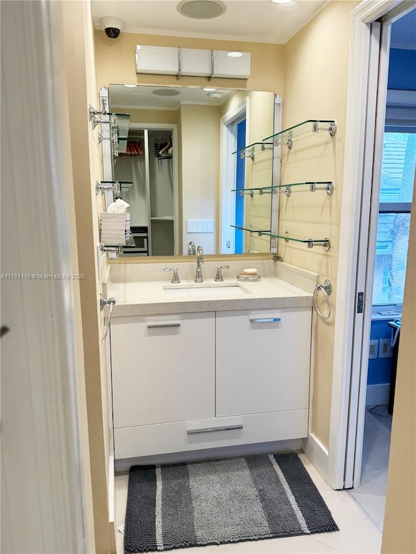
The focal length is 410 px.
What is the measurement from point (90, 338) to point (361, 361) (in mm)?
1227

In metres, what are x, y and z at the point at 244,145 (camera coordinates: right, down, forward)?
(0.22, -0.80, 2.51)

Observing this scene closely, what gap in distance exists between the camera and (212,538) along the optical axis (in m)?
1.72

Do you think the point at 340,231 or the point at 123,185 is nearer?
the point at 340,231

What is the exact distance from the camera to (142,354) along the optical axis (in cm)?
200

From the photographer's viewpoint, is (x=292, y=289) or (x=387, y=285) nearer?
(x=292, y=289)

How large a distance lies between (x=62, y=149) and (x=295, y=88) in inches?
82.4

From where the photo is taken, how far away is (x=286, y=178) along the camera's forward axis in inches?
96.7

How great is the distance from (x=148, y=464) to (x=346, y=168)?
5.78 feet

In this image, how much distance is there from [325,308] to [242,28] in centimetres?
156

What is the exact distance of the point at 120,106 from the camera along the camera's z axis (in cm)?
232

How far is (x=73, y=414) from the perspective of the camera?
0.56 m

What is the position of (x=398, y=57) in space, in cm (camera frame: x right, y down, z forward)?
(115, -132, 250)

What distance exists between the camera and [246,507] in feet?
6.19

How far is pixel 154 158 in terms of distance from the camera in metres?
2.44

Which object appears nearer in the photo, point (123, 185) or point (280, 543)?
point (280, 543)

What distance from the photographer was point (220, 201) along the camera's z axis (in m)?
2.57

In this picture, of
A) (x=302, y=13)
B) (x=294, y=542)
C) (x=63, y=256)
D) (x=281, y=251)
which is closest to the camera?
(x=63, y=256)

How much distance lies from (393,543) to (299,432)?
4.60 ft

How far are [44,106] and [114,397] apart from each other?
1.72 metres

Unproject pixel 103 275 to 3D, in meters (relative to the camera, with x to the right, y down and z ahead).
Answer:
(-0.49, -0.01, 1.92)

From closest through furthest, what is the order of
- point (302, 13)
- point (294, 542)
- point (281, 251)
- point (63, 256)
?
point (63, 256) < point (294, 542) < point (302, 13) < point (281, 251)

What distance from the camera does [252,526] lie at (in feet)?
5.84
